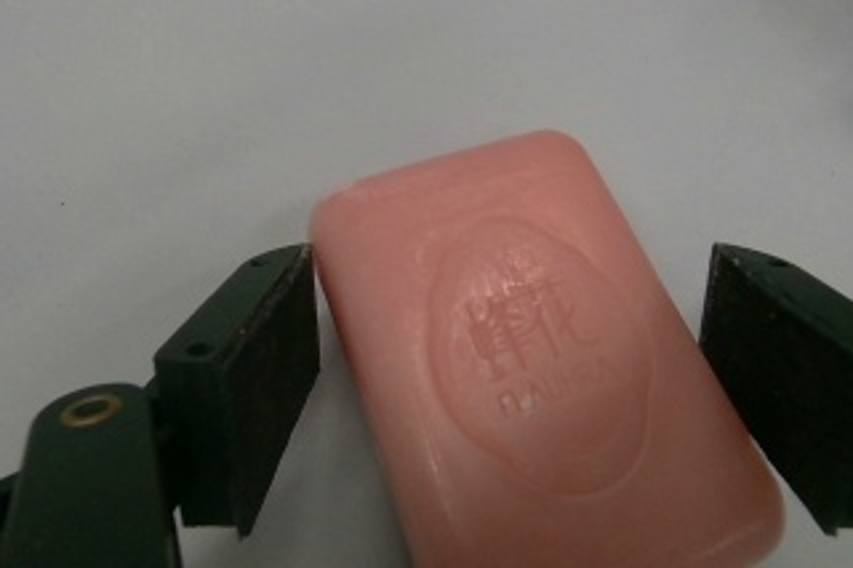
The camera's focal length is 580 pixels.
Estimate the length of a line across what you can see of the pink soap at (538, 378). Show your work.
Physical size ~ 5.1 cm
Edges: (375, 433), (686, 329)
Size in pixels = sqrt((686 - 375)**2 + (433 - 329)**2) = 328 px
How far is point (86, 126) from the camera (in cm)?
13.1
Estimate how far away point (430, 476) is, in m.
0.079
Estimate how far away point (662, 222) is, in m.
0.131
